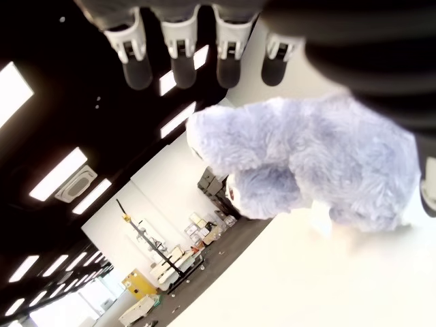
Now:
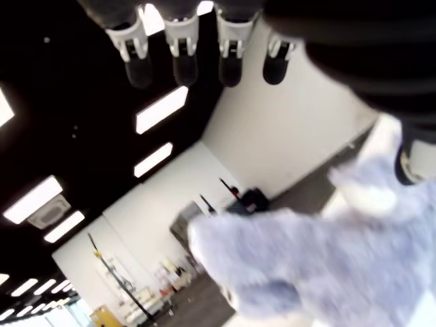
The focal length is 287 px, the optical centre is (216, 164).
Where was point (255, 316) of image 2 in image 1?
[259, 213]
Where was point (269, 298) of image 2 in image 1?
[270, 191]
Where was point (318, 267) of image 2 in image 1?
[306, 138]
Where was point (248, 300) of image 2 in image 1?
[248, 194]
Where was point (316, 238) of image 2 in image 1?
[301, 112]
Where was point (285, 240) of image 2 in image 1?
[273, 117]
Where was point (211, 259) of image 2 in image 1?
[205, 143]
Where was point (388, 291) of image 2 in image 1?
[380, 157]
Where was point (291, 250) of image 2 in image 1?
[279, 126]
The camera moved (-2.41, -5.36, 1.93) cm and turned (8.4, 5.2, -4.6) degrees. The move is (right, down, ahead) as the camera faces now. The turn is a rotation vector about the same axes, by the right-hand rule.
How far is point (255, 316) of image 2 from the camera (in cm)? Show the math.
In image 1: (259, 213)
Lens distortion: too large to triangulate
Depth ≈ 22.4 cm
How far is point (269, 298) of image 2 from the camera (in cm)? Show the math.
In image 1: (270, 191)
Lens distortion: too large to triangulate
Depth ≈ 21.9 cm
